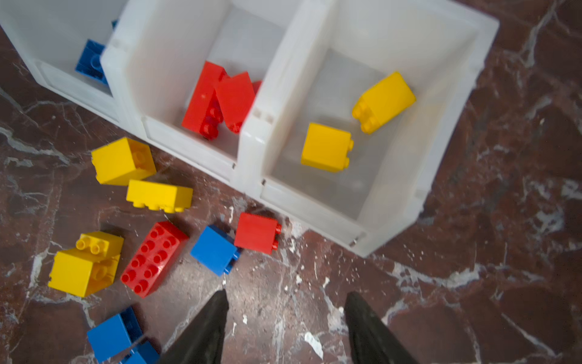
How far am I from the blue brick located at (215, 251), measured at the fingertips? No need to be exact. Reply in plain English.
It measures 0.13 m.
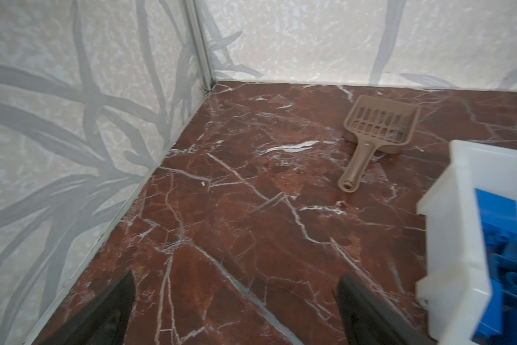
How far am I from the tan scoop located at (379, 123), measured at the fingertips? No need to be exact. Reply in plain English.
It measures 0.37 m.
